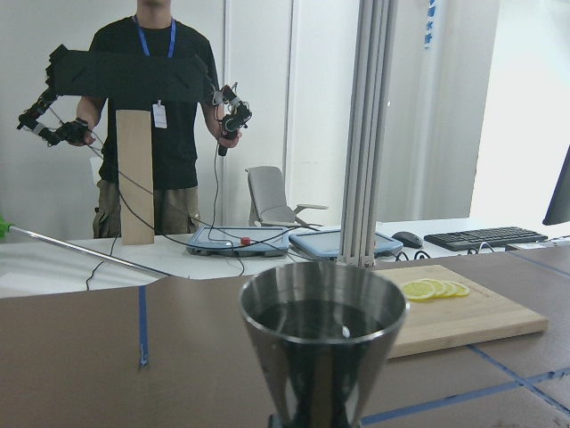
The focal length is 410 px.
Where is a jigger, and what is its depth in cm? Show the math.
Location: (323, 361)
Endpoints: (252, 344), (392, 344)
Size in pixels = 392 - 252 = 140 px
Real size ≈ 6.3 cm
Depth = focal length · real size / size in pixels = 410 · 6.3 / 140 = 18.4 cm
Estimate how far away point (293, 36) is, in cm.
256.8
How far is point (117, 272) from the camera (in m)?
1.042
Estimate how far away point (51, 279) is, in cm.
98.2
